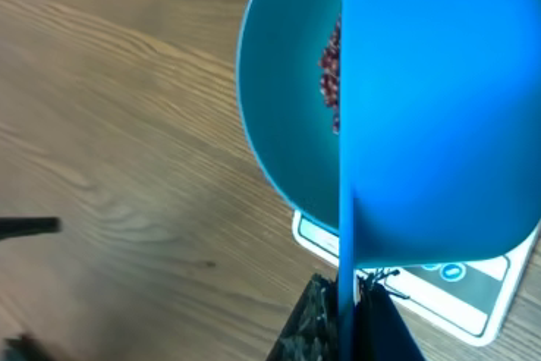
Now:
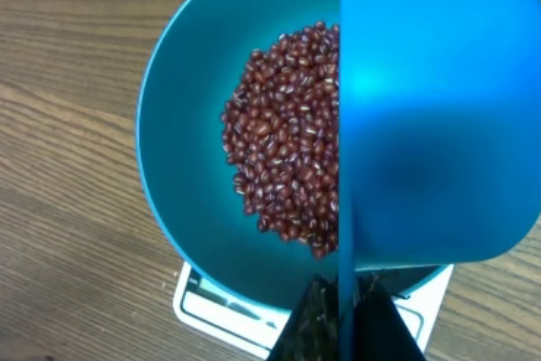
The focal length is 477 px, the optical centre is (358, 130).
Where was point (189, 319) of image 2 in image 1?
[305, 242]
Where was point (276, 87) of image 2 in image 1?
hidden
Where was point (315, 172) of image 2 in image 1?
hidden
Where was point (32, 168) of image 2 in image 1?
[193, 112]
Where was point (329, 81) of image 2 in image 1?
hidden
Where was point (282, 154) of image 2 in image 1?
hidden
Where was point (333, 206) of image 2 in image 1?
hidden
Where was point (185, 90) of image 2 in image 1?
[282, 40]
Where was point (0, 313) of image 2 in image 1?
[178, 225]
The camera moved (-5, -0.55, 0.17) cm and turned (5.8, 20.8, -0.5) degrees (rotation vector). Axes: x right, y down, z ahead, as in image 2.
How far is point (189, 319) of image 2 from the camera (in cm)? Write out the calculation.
In image 1: (305, 242)
Lens distortion: small
Without the rotation = (305, 242) rotated by (-5.8, -20.8, 0.5) degrees = (107, 310)
Shift in x = 107 − 189 = -82 px
Pixels from centre = 107 − 358 = -251 px
Depth = (focal length × move right − pixels from centre × move ahead) ÷ shift = (477 × (-5) − (-251) × 0.17) ÷ (-82) = (-2385 − (-42.67)) ÷ (-82) = -2342.33 ÷ (-82) = 28.6 cm
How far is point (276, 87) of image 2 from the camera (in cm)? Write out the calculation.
In image 1: hidden, so can't triangulate
Estimated depth ≈ 25.9 cm
